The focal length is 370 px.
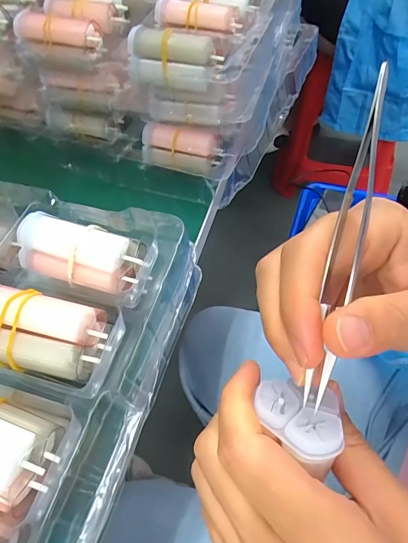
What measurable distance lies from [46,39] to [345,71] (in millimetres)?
943

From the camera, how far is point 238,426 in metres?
0.136

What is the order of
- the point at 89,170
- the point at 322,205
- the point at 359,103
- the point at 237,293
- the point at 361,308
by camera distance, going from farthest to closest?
the point at 237,293, the point at 359,103, the point at 322,205, the point at 89,170, the point at 361,308

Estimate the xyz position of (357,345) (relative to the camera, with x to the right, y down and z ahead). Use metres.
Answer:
(0.052, 0.025, 0.125)

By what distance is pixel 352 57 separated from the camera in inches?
38.26

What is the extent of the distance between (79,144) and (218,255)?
3.145 ft

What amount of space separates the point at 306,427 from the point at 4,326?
0.464 feet

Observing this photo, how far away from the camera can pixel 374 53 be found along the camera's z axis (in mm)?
879

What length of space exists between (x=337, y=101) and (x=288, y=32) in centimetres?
74.2

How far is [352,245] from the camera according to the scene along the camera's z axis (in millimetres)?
143

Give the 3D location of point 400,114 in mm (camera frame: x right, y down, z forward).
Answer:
(529, -425, 1006)

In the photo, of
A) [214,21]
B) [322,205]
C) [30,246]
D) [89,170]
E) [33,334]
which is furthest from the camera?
[322,205]

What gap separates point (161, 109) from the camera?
0.305m

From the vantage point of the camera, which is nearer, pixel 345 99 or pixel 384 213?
pixel 384 213

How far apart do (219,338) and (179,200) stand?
0.721 ft

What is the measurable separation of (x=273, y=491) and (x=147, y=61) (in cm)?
28.1

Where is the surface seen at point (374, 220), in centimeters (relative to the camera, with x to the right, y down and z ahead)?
(6.6, -2.0, 14.5)

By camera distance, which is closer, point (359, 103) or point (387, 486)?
point (387, 486)

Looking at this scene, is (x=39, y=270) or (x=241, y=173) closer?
(x=39, y=270)

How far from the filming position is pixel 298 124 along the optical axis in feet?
4.079

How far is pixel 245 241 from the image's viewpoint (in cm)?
130.7

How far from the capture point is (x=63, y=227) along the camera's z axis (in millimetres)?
210

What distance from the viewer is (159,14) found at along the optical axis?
30.0cm
